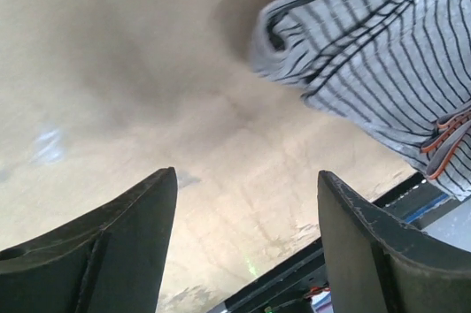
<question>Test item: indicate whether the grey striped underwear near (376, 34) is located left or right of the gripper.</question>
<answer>right</answer>
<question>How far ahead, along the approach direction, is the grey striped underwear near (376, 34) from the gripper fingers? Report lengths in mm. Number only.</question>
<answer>58</answer>
